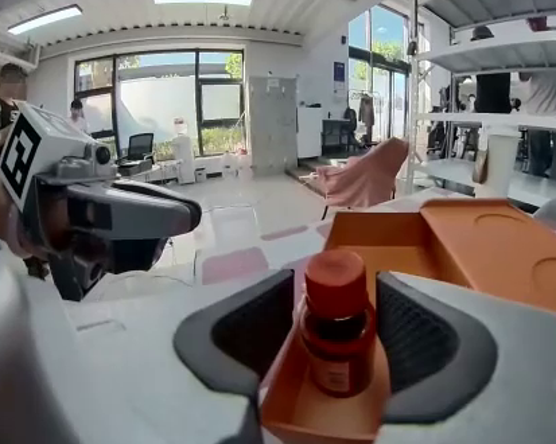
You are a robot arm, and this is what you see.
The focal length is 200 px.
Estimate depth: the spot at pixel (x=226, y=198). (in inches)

120 inches

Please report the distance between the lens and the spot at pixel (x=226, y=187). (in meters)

3.47 meters

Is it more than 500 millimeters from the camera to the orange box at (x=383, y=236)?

no

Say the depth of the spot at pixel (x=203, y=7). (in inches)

83 inches

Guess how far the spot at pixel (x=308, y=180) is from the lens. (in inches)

121 inches

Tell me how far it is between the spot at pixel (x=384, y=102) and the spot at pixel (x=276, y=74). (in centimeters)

303 centimeters

